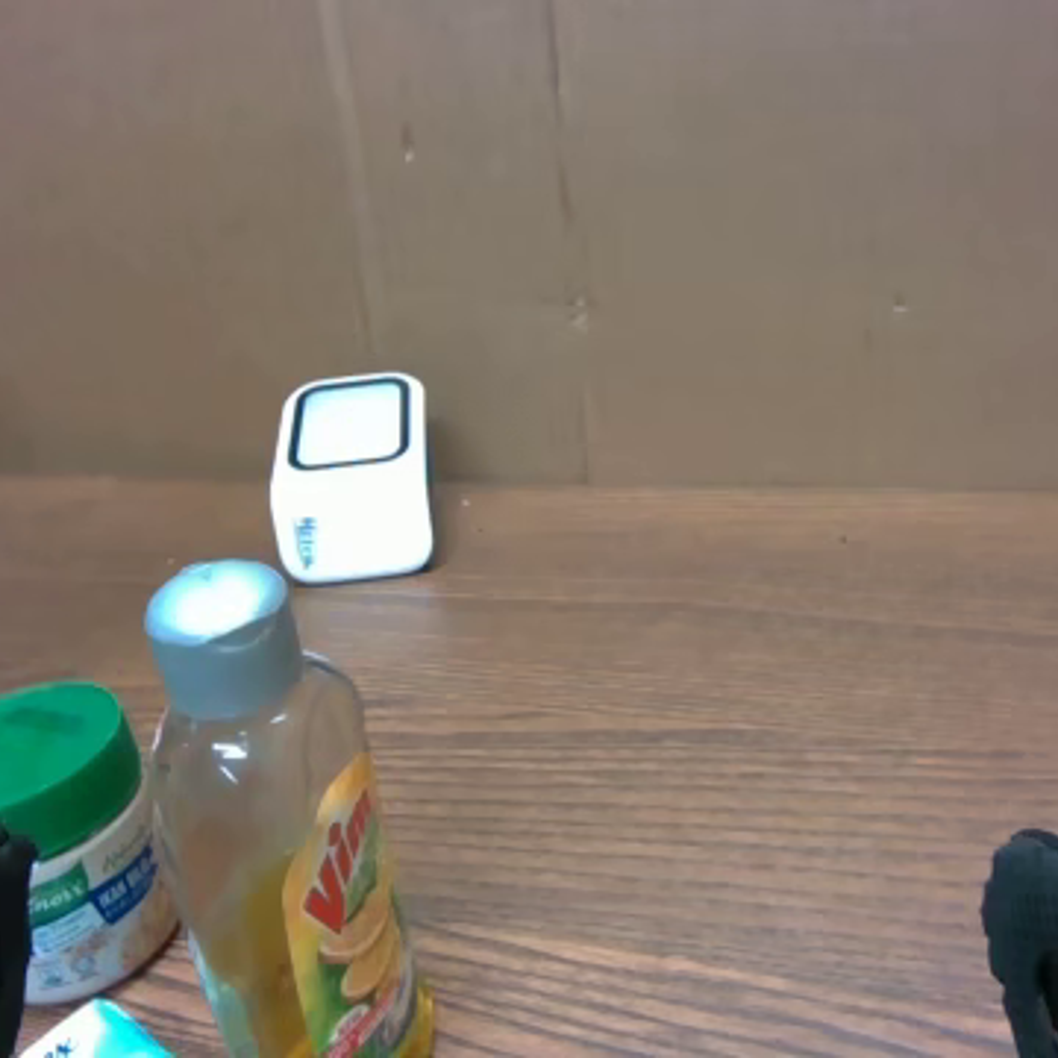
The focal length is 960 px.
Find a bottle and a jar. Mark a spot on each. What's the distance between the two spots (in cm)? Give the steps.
Bottle: at (263, 789), depth: about 21.2 cm
Jar: at (27, 765), depth: about 29.0 cm
Gap across the image: about 9.6 cm
Depth gap = 29.0 - 21.2 = 7.8 cm
Straight-line distance = sqrt(gap across the image^2 + depth gap^2) = sqrt(9.6^2 + 7.8^2) = 12.4 cm
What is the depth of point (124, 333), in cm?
72.4
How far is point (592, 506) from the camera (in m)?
0.621
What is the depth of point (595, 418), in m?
0.638
